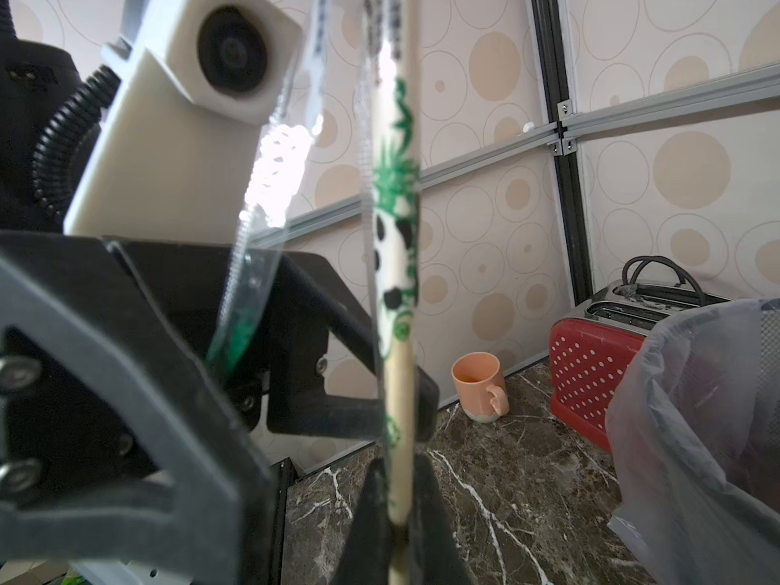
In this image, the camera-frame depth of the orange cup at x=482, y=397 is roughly 58.3 centimeters.
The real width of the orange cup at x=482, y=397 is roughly 8.2 centimeters.
